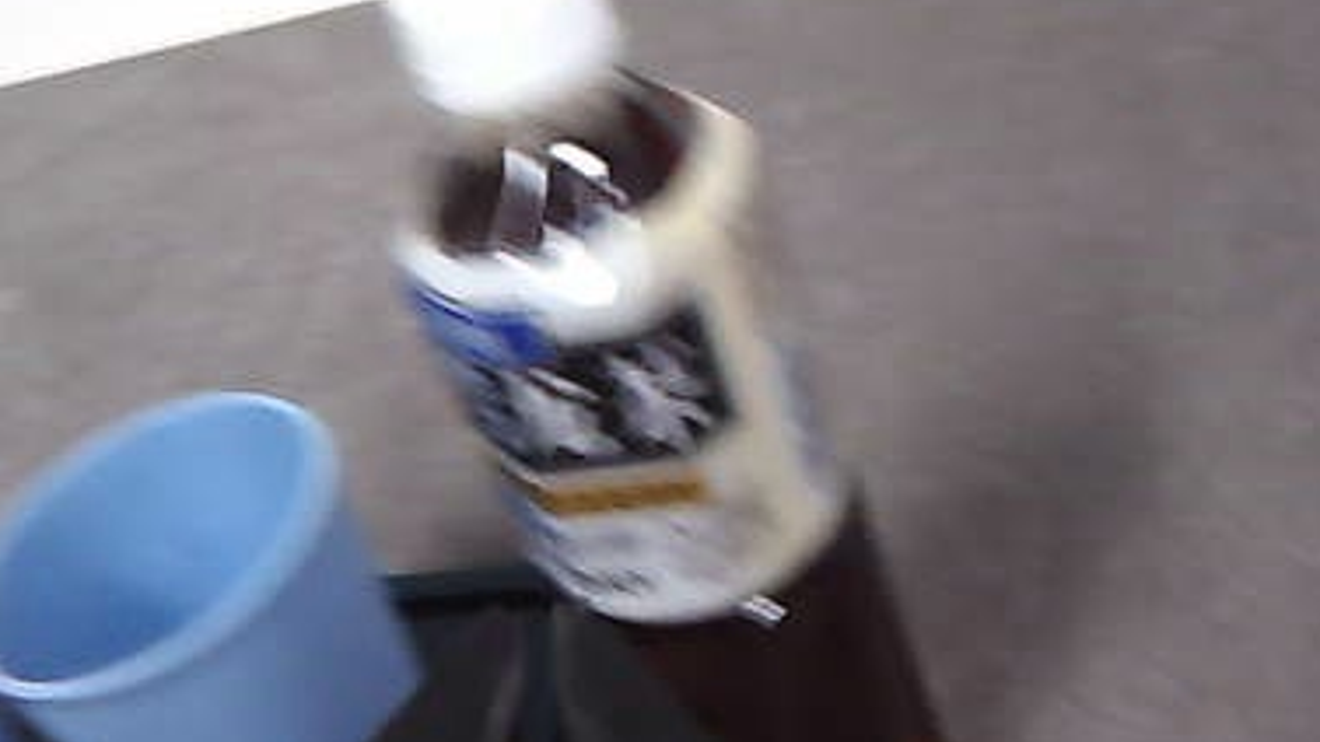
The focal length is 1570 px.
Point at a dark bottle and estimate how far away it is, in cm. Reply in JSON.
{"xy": [582, 250], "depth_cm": 22.3}
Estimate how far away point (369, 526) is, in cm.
48.4
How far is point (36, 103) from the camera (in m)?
0.846
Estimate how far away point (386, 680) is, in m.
0.342
